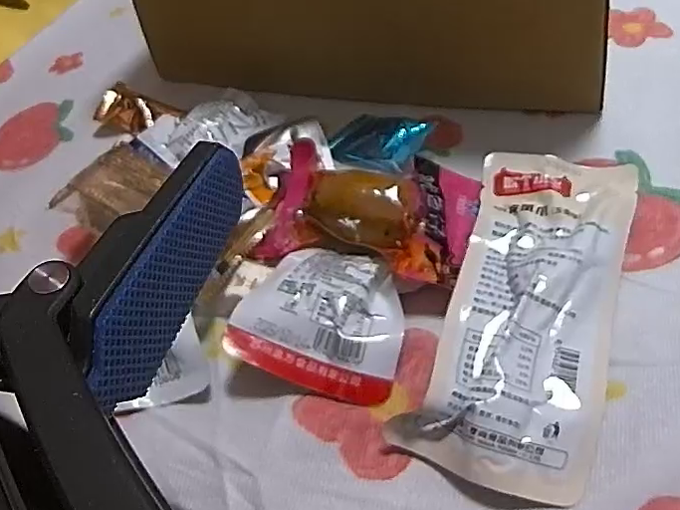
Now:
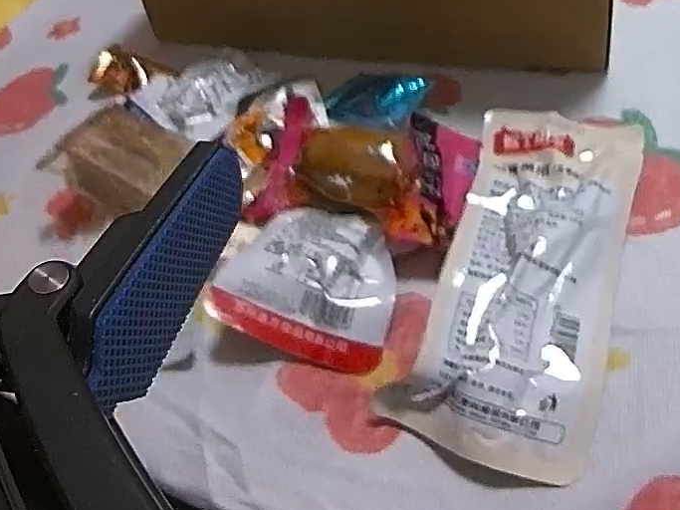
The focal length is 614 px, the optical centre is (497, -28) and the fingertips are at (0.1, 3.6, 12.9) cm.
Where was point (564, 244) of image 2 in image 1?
[564, 282]
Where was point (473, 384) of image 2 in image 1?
[481, 414]
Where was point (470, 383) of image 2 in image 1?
[478, 413]
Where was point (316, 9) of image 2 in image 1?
[319, 53]
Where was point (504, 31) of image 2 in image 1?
[502, 75]
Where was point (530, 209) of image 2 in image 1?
[530, 249]
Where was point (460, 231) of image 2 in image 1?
[464, 270]
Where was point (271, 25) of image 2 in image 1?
[274, 67]
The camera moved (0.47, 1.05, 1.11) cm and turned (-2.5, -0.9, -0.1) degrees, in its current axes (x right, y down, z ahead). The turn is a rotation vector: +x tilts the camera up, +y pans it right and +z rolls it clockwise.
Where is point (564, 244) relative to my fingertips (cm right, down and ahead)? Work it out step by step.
In image 1: (564, 282)
Lens distortion: too large to triangulate
Estimated depth: about 21.3 cm
Right of the camera: about 2.5 cm
Down from the camera: about 10.2 cm
From the fingertips = (right, down, depth) - fingertips = (2.5, 10.2, 21.3) - (0.1, 3.6, 12.9) = (2.4, 6.6, 8.4) cm
Between the fingers? no
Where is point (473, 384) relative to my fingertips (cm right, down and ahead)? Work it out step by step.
In image 1: (481, 414)
Lens distortion: too large to triangulate
Estimated depth: about 15.8 cm
Right of the camera: about -0.7 cm
Down from the camera: about 12.7 cm
From the fingertips = (right, down, depth) - fingertips = (-0.7, 12.7, 15.8) - (0.1, 3.6, 12.9) = (-0.8, 9.1, 2.9) cm
Between the fingers? no
